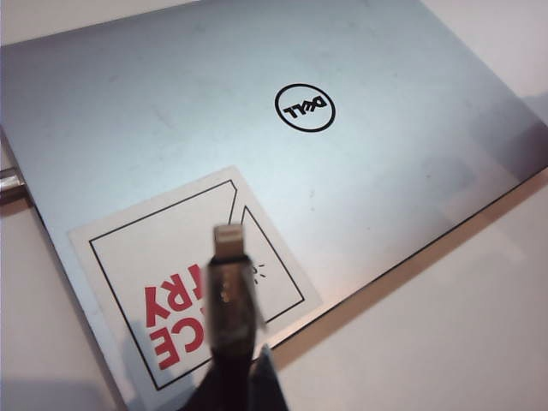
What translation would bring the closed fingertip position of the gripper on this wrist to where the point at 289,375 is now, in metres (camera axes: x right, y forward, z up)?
(0.013, 0.096, -0.045)

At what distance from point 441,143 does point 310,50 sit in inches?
4.42

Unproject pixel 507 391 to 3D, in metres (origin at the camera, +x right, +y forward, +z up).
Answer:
(0.120, 0.207, -0.098)

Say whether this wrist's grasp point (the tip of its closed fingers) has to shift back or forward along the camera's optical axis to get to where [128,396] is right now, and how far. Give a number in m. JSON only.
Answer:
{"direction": "forward", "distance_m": 0.066}

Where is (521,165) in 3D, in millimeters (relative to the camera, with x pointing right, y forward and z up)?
(162, 264, 28)

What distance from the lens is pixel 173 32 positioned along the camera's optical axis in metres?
0.263

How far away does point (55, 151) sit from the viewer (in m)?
0.206

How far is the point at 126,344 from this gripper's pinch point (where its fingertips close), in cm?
9.6

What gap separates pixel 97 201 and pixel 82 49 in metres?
0.109

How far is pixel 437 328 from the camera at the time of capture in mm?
216

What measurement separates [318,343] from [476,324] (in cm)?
9.4

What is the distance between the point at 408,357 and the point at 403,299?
3.1 cm

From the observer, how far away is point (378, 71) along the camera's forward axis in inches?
11.12

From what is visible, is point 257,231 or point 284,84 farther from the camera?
point 284,84

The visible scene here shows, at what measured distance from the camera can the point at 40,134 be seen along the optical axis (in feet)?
0.685

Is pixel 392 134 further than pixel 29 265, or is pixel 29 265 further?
pixel 392 134

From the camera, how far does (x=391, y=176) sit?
0.239 metres

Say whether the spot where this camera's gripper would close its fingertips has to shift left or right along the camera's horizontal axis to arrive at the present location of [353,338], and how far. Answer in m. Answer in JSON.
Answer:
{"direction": "right", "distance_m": 0.047}

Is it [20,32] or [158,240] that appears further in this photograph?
[20,32]

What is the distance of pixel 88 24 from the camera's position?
27.8 centimetres

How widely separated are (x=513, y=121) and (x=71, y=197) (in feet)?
0.960

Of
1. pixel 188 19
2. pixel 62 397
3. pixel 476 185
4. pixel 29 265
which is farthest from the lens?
pixel 188 19

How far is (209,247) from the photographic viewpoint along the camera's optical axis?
0.196 metres

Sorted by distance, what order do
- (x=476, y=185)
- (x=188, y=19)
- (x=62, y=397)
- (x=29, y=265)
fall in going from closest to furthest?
(x=62, y=397) → (x=29, y=265) → (x=476, y=185) → (x=188, y=19)

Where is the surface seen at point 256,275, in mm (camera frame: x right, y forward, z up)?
(-12, 194, -34)

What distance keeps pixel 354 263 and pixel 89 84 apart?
0.605 ft

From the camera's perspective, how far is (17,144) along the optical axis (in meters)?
0.204
